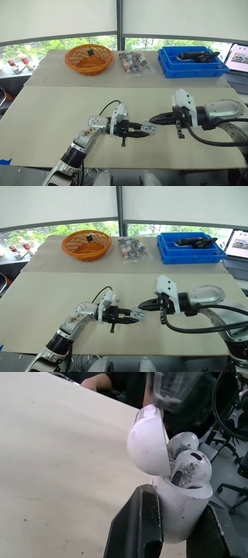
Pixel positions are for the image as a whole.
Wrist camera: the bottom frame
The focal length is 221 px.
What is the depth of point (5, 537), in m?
0.165
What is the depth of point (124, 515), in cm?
7.0
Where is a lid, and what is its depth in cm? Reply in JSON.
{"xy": [146, 440], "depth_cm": 7.1}
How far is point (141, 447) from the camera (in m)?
0.071
